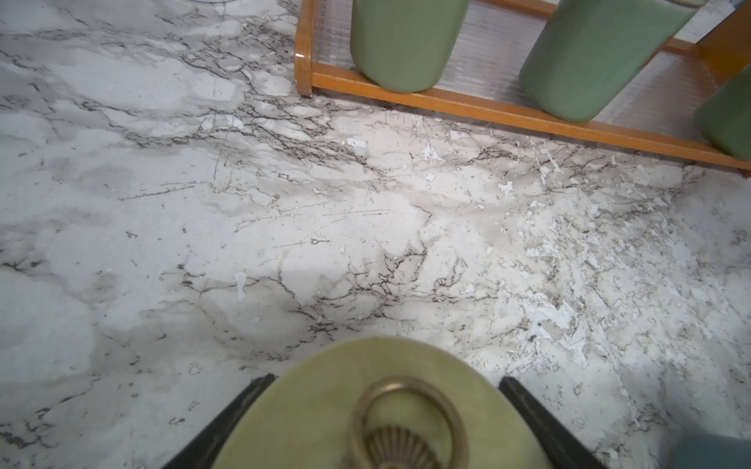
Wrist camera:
lateral correction for the sage green canister at (x=403, y=36) ... Right
Cam-frame fingertip up/down to face the sage green canister at (x=403, y=36) ... Up
the sage green canister at (x=403, y=36) offset from fingertips along pointing direction ... 0.132 m
